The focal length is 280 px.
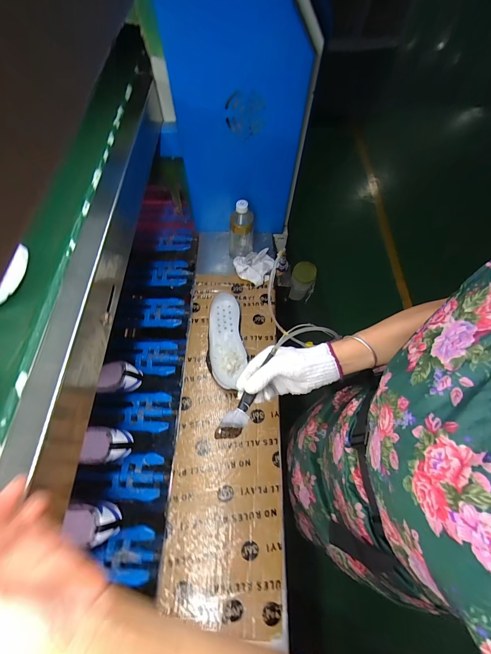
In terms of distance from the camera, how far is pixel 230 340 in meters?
0.716

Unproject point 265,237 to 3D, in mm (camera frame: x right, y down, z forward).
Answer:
(62, -275, 870)

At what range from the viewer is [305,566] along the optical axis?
112.4 centimetres

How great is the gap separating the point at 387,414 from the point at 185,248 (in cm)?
76.9

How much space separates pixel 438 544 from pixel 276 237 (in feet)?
2.688

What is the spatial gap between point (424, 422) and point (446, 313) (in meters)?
0.101

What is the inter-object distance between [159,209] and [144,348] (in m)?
0.462

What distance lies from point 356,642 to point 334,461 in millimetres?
1039

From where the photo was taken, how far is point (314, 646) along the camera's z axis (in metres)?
0.943

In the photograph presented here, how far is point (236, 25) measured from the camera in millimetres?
336

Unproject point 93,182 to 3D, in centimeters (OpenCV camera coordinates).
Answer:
(-23.7, -22.4, 43.9)

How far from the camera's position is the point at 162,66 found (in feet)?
1.665

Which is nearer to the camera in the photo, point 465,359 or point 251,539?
point 465,359

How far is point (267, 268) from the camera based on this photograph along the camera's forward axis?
0.794m

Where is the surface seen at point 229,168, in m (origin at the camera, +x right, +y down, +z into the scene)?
(-0.043, -0.436, 0.777)

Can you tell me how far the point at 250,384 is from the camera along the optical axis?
0.426 m

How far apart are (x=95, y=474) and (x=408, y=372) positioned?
2.155 feet

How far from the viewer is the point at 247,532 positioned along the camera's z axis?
54.7cm

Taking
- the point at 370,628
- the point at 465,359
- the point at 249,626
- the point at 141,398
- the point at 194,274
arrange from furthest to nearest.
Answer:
1. the point at 370,628
2. the point at 194,274
3. the point at 141,398
4. the point at 249,626
5. the point at 465,359

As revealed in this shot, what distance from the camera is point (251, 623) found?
48.6 cm

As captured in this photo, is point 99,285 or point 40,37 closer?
point 40,37

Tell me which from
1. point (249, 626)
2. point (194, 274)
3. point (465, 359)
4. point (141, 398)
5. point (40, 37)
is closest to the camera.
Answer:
point (465, 359)

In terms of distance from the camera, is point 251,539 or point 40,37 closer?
point 40,37
